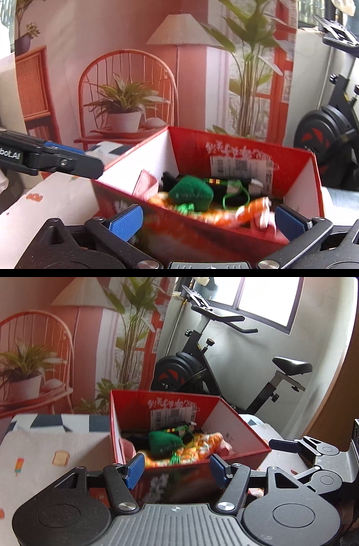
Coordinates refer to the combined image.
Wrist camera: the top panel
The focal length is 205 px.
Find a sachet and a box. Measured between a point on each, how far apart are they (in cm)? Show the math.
Sachet: pixel (191, 192), depth ~ 32.9 cm
Box: pixel (305, 193), depth ~ 29.4 cm
Gap in the image plane ~ 18.2 cm
Depth gap = 32.9 - 29.4 = 3.5 cm
Total distance = sqrt(gap in the image plane**2 + depth gap**2) = sqrt(18.2**2 + 3.5**2) = 18.5 cm
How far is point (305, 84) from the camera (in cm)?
116.4
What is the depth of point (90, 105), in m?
0.71
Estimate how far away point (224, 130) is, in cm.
87.6
